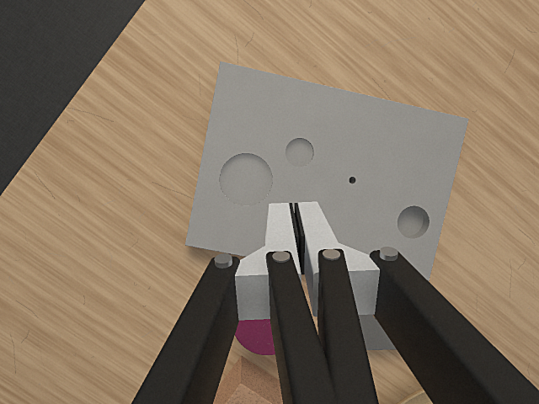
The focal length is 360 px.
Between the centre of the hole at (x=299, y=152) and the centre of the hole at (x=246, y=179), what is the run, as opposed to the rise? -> about 2.0 inches
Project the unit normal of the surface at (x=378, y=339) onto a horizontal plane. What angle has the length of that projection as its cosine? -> about 90 degrees
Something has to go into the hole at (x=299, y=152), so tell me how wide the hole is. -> about 1.0 inches
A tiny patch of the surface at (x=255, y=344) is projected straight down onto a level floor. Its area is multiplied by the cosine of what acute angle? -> about 0 degrees
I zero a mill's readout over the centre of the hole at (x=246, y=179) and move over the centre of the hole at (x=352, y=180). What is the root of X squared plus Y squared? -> about 3.6 inches
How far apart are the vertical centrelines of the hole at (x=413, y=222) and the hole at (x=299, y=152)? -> about 4.6 inches
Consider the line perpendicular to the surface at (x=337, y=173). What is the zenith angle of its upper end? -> about 0 degrees
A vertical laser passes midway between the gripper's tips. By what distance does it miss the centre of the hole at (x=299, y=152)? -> about 1.7 inches
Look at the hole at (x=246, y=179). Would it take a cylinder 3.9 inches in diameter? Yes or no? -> no
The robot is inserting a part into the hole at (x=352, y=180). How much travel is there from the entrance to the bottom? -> about 0.4 inches
